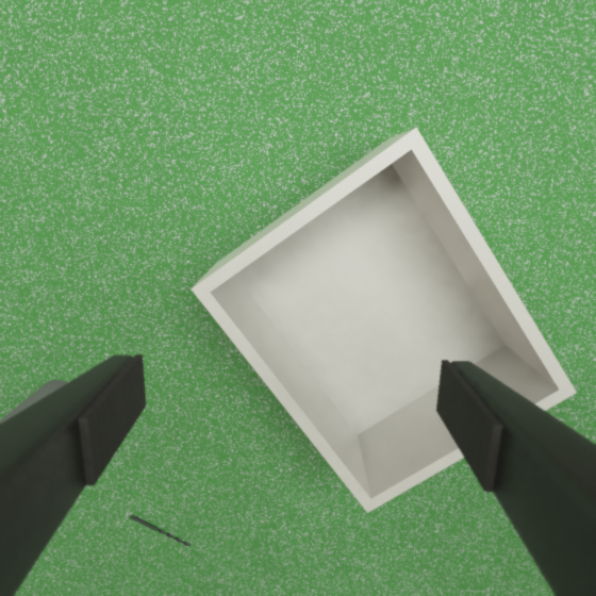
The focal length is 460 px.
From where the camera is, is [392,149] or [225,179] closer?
[392,149]

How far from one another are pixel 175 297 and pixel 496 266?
0.228 m

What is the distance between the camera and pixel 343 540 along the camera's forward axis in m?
0.411

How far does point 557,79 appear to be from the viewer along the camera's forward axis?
311 mm

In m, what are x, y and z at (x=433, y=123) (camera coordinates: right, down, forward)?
(0.094, -0.121, 0.319)

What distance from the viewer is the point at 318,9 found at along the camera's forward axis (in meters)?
0.301

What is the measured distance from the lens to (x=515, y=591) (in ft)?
1.391

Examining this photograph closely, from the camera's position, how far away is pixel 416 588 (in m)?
0.424

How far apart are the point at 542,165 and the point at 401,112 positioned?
0.108 m

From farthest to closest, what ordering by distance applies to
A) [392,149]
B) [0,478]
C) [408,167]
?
[408,167] → [392,149] → [0,478]

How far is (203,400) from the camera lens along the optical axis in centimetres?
37.6

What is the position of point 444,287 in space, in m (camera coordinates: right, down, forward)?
(0.110, -0.008, 0.346)

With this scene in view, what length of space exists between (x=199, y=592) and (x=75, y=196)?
36.7cm

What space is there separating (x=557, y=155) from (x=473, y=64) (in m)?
0.088

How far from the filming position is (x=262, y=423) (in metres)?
0.381

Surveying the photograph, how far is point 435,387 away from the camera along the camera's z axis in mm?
367
